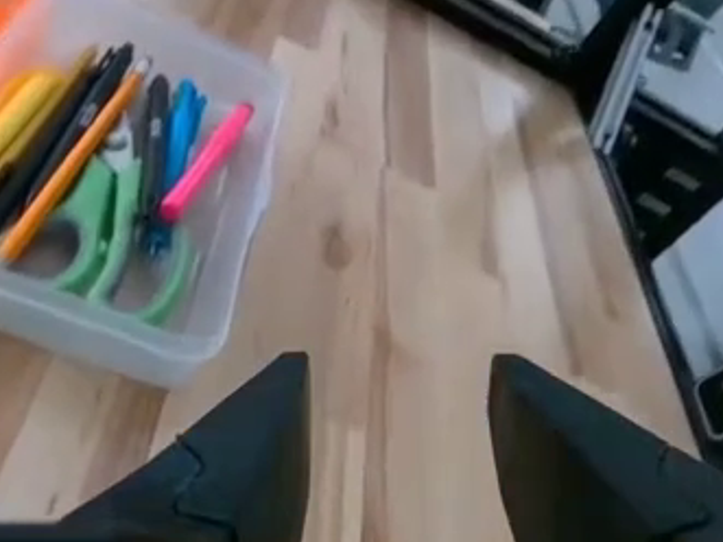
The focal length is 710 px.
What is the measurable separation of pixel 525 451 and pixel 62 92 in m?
0.323

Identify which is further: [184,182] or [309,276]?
[309,276]

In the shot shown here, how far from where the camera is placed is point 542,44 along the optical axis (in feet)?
2.466

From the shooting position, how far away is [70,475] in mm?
235

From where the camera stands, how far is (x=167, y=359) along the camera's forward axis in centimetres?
25.6

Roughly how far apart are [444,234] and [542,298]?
7.6cm

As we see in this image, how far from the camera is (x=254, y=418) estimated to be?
3.20 inches

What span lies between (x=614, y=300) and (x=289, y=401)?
458mm

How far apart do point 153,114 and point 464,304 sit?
199mm

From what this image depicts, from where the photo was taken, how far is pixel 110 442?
0.250 metres

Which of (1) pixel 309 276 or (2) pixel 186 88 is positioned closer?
(1) pixel 309 276

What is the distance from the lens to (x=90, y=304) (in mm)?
243

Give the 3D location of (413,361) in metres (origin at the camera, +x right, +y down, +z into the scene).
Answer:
(0.026, 0.045, 0.356)

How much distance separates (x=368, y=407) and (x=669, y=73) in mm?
3680

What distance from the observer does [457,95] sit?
1.992 ft

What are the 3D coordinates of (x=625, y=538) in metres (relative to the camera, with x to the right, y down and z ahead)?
(0.024, 0.024, 0.065)

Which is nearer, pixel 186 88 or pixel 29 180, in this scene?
pixel 29 180

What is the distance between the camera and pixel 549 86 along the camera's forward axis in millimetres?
737

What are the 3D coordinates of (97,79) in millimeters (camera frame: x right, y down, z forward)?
(-135, -97, 356)

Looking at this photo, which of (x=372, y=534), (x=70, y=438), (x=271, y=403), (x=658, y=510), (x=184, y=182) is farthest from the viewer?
(x=184, y=182)

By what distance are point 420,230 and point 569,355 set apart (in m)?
0.117

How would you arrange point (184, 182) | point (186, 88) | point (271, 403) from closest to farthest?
1. point (271, 403)
2. point (184, 182)
3. point (186, 88)

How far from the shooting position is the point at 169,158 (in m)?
0.339
